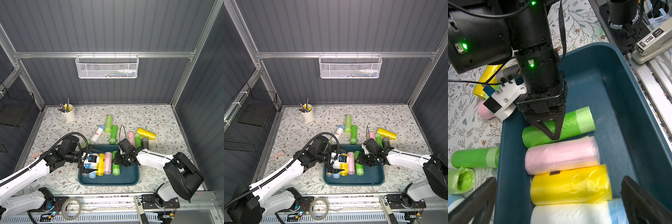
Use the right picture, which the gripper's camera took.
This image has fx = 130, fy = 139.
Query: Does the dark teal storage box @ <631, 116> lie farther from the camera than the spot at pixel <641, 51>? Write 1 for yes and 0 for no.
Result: 0
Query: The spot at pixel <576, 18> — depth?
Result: ~41.8 cm
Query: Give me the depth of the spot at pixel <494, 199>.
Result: ~9.2 cm
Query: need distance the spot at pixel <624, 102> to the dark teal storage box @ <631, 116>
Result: ~2.9 cm
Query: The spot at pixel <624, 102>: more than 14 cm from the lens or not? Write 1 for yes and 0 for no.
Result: 1
